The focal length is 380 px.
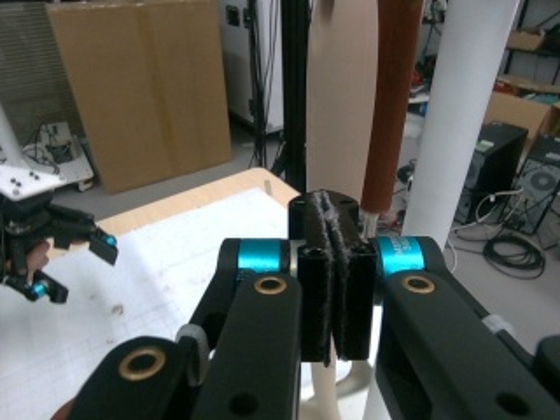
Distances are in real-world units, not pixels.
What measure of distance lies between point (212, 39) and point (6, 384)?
1.813 metres

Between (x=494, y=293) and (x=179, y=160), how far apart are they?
5.448ft

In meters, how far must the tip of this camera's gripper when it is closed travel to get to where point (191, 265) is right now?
0.532

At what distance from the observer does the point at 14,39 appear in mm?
2101

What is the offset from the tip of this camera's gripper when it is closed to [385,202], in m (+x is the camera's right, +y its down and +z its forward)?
(0.044, -0.010, 0.077)

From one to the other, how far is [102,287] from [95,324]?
0.072 m

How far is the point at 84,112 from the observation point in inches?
70.21

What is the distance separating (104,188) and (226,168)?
2.223 ft

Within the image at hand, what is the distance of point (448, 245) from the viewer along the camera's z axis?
1.631 metres

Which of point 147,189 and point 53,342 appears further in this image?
point 147,189

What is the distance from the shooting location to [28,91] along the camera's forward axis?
2252mm

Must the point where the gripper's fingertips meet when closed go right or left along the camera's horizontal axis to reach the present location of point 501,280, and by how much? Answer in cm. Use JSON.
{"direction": "right", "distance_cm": 83.8}

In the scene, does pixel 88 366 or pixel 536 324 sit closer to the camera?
pixel 88 366

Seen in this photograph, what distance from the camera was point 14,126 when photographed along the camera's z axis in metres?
2.295

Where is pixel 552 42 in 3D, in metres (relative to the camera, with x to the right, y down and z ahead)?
(1.801, -1.108, 2.492)

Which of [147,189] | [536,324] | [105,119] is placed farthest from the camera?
[147,189]

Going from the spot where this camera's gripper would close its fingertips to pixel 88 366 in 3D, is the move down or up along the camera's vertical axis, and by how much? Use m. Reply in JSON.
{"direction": "down", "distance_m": 0.188}

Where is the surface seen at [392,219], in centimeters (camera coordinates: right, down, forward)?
(53.2, 4.5, 179.4)

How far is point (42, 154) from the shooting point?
219.0 cm

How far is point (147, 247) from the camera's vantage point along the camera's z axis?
656 millimetres

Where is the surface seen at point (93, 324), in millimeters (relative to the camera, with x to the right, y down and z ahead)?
(-257, 158, 523)

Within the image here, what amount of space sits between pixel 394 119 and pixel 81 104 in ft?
6.290

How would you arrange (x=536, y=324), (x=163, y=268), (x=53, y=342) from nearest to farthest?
(x=53, y=342) → (x=163, y=268) → (x=536, y=324)

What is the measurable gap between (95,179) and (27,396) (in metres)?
1.919

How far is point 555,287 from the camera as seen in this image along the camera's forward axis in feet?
4.628

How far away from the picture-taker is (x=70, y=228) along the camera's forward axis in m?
0.447

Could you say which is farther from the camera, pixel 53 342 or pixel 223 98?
pixel 223 98
